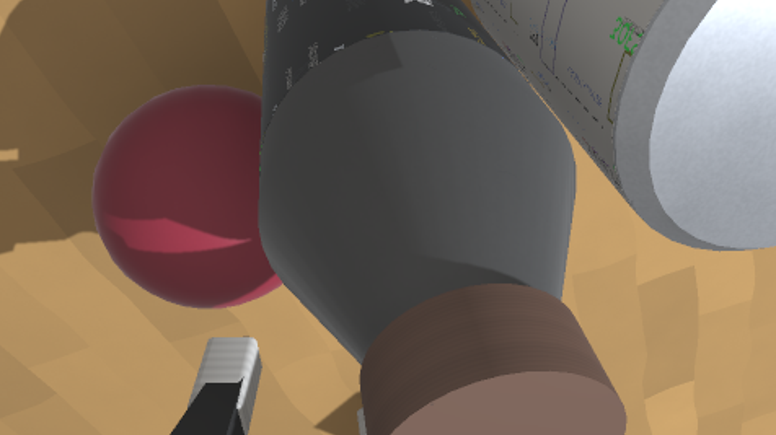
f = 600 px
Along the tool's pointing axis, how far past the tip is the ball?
Looking down the gripper's axis, the fingertips are behind the ball by 0.041 metres.
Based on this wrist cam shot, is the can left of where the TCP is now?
No
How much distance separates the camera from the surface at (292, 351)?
Looking through the camera, the surface at (292, 351) is about 0.275 metres away.
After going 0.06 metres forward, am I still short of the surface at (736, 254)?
Yes
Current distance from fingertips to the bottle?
Distance from the fingertips to the bottle: 0.050 metres.
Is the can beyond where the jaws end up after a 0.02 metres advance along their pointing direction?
No
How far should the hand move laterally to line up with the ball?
Centering the tool tip on the ball calls for a sideways translation of 0.051 metres to the left.
